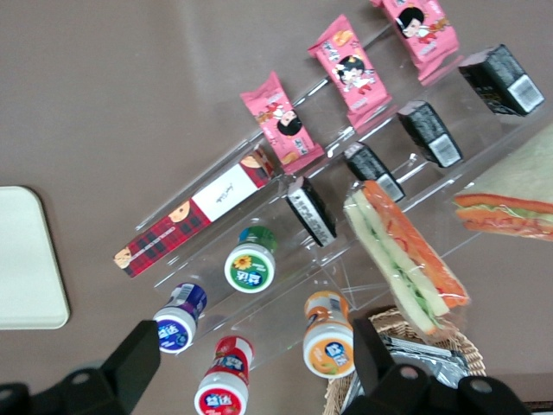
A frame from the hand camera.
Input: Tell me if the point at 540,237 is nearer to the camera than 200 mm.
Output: no
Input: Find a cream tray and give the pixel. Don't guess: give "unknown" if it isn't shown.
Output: 27,260
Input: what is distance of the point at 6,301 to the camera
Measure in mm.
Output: 605 mm from the camera.
